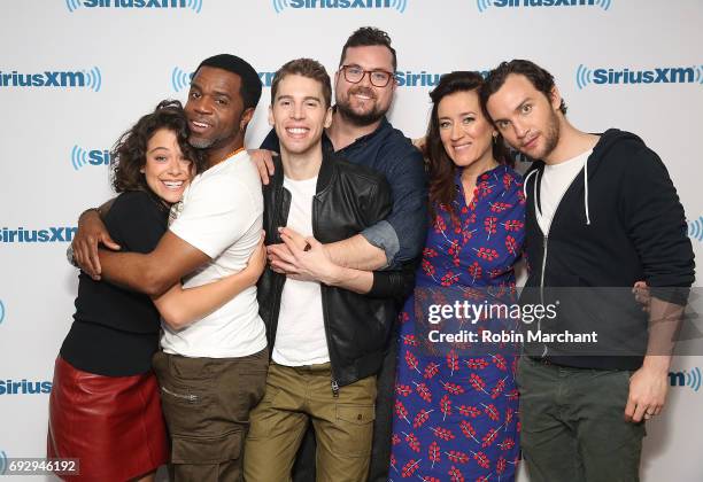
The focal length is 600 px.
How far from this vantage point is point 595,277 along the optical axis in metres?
1.85

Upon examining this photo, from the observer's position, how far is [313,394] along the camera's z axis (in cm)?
193

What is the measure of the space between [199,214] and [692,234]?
2.12 meters

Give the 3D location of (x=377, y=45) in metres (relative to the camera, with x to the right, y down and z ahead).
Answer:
(0.10, -0.74, 2.26)

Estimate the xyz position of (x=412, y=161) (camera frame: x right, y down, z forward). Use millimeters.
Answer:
(217, -282, 2121)

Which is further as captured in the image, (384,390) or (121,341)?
(384,390)

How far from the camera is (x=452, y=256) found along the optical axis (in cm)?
204

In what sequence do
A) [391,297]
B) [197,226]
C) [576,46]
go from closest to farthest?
[197,226]
[391,297]
[576,46]

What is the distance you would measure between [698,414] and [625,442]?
111cm

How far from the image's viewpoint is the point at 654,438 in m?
2.66

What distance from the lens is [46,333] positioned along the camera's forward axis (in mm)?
2656

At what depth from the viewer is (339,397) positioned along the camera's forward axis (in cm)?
195

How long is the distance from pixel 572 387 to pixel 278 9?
1.86 meters

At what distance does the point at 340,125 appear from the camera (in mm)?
2316

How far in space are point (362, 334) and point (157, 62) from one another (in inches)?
58.3

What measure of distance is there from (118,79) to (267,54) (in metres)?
0.64

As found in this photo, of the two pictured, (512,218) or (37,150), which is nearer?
(512,218)

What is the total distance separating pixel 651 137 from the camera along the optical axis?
2557mm

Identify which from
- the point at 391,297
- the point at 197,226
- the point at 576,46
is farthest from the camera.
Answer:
the point at 576,46

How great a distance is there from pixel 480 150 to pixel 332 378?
91 cm

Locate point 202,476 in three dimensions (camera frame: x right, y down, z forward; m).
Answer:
(-0.44, 0.69, 1.76)

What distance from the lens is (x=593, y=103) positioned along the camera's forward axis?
100 inches
